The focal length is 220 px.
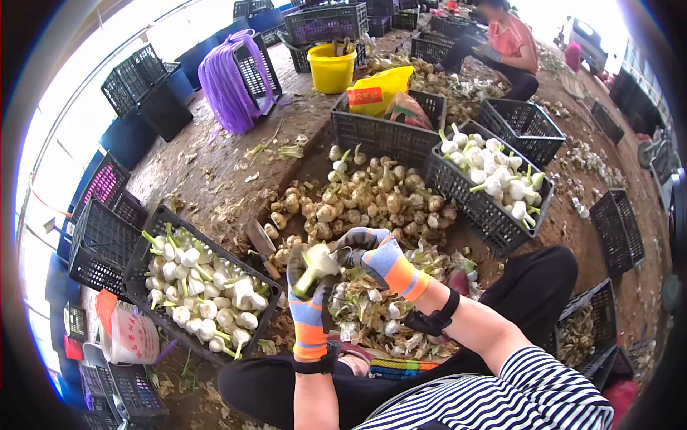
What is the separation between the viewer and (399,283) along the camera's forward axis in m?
0.298

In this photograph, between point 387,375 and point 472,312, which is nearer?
point 472,312

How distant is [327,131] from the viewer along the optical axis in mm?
1017

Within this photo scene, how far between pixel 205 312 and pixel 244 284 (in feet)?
0.502

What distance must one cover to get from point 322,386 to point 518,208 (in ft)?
2.224

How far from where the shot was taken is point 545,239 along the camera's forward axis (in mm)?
678

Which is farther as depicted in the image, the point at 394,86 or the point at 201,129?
the point at 201,129

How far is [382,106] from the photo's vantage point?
798 mm

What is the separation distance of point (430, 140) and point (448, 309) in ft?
2.139

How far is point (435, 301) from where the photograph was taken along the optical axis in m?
0.296

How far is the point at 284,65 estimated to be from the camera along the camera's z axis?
1346 millimetres

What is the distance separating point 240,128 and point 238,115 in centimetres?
8.6

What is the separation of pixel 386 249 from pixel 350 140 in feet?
2.299

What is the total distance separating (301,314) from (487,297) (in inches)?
16.37

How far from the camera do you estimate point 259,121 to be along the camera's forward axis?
1.015m

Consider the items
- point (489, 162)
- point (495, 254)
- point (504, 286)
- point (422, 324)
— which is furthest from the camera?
point (495, 254)

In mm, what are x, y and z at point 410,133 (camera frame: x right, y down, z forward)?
(215, -343, 755)

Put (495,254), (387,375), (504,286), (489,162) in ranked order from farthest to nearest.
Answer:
(495,254) → (489,162) → (387,375) → (504,286)

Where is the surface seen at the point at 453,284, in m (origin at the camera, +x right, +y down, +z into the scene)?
(0.323, 0.189, 0.634)

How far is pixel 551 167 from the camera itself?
0.873 metres

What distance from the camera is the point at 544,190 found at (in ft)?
1.908

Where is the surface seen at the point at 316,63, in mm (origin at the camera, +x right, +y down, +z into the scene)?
(-176, -790, 858)

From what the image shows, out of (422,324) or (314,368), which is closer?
(314,368)
